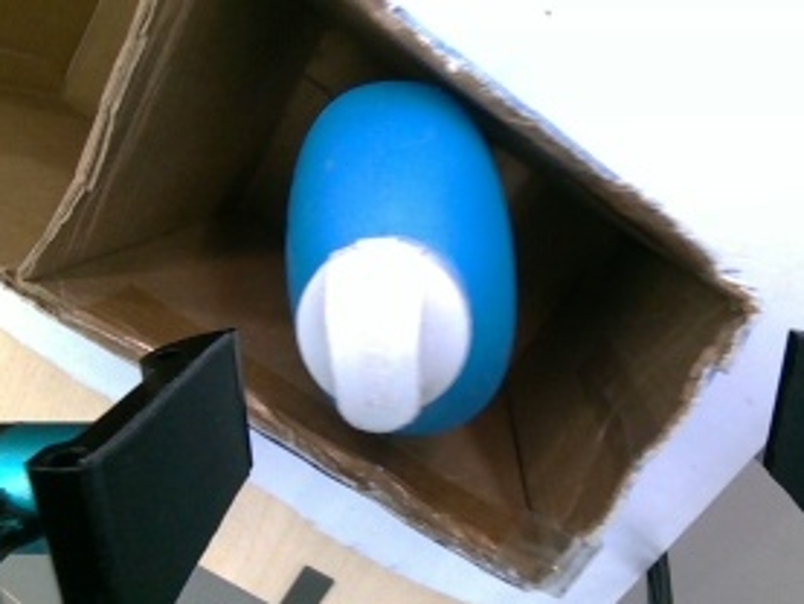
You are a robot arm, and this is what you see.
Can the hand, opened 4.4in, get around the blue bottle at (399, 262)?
Yes.
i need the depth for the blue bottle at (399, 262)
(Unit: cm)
11.1
